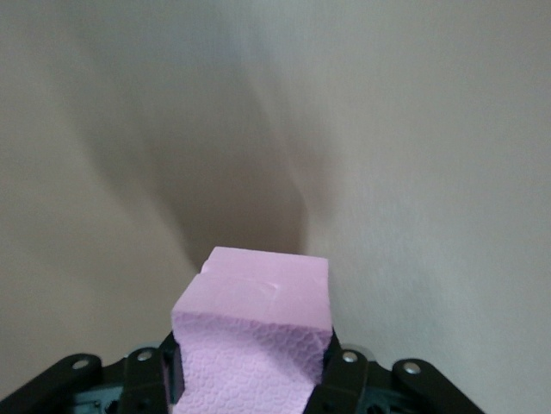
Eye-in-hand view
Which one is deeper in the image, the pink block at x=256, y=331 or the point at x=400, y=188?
point at x=400, y=188

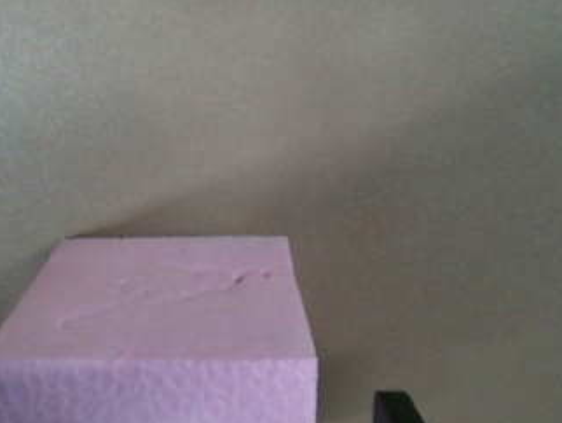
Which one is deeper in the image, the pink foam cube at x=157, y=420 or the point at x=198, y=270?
point at x=198, y=270

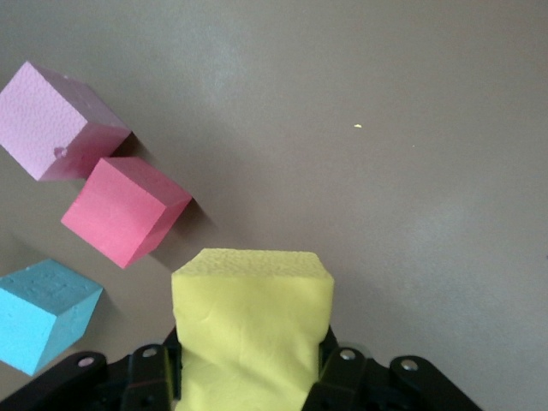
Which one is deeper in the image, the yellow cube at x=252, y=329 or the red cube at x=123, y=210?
red cube

